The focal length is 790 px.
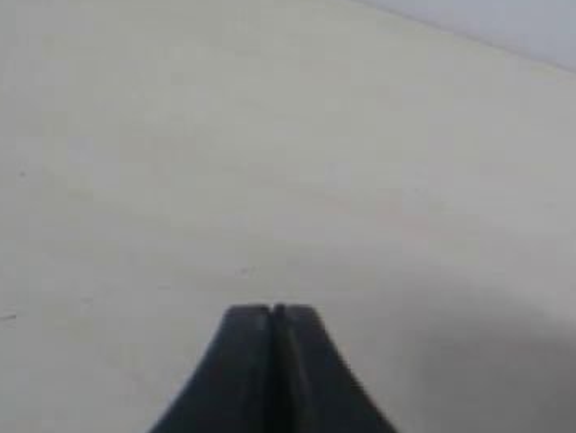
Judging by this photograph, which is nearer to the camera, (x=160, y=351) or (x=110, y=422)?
(x=110, y=422)

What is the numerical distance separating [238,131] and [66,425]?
0.217 meters

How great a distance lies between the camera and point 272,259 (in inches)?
15.47

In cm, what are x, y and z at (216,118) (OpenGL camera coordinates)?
(-4.3, 5.9, -46.8)

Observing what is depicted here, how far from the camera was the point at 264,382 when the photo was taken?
9.4 cm

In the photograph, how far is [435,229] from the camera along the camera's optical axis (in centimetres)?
44.9

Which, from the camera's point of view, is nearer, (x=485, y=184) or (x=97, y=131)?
(x=97, y=131)

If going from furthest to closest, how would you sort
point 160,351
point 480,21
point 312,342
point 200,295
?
point 480,21, point 200,295, point 160,351, point 312,342

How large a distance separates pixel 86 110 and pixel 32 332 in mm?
158

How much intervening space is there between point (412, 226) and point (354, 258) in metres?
0.052

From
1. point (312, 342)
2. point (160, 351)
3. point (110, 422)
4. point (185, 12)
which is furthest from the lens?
point (185, 12)

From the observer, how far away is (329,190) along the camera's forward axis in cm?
44.7

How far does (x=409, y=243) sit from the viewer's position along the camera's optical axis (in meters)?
0.433

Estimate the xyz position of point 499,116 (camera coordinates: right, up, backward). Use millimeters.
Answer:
(153, 72, -572)

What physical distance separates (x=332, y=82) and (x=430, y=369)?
0.778 feet

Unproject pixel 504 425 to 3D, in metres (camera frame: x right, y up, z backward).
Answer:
(0.094, -0.091, -0.359)

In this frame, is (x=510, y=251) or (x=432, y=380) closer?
(x=432, y=380)

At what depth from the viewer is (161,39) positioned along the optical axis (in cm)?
51.8

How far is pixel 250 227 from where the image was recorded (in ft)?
1.328

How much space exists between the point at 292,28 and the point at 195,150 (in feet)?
0.615

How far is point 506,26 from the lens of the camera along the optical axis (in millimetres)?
647

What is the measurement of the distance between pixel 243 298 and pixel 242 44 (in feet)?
0.780

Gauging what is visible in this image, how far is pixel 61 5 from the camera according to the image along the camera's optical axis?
1.687ft
